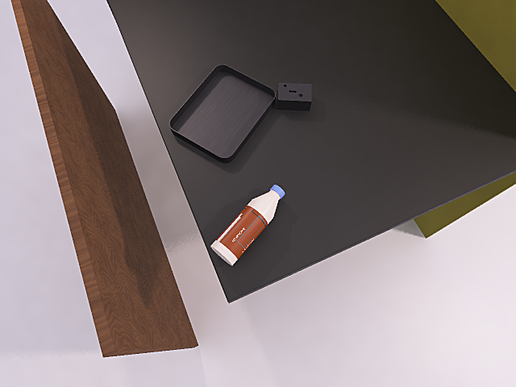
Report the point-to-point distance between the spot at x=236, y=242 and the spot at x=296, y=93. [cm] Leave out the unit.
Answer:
38.0
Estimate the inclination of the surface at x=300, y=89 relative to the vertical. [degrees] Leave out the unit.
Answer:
89
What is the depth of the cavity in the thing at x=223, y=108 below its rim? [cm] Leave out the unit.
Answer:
2.3
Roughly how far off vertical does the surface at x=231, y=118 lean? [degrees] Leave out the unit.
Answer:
90
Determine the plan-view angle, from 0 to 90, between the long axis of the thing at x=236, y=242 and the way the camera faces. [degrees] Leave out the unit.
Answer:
40
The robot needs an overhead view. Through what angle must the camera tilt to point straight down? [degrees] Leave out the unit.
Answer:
22
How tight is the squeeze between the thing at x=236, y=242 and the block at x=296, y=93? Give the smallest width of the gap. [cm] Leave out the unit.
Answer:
21.2
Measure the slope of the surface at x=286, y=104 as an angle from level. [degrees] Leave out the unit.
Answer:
89
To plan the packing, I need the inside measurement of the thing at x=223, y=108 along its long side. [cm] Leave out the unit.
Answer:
21.5
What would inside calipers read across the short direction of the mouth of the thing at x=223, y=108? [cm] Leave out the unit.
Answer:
16.9
